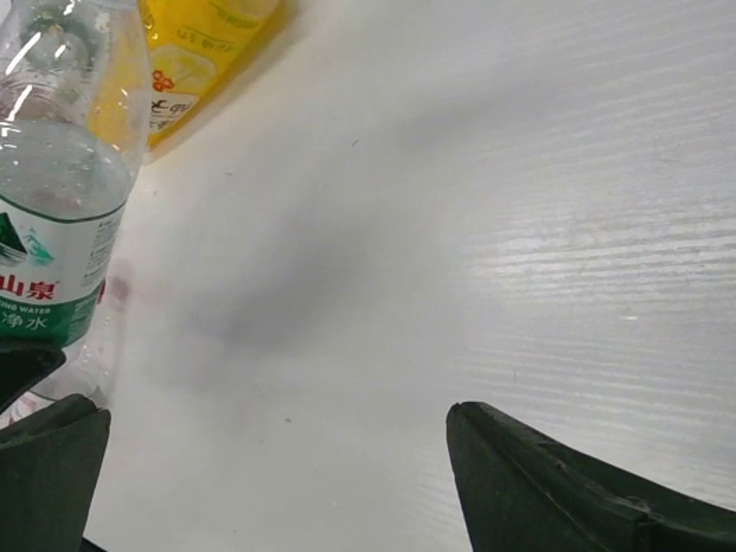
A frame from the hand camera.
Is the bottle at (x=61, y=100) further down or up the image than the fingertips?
up

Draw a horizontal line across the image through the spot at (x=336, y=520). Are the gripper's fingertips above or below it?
above

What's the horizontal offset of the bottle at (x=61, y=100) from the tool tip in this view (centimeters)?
left: 8.2 cm

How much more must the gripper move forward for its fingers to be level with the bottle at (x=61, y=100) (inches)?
about 5.1 in

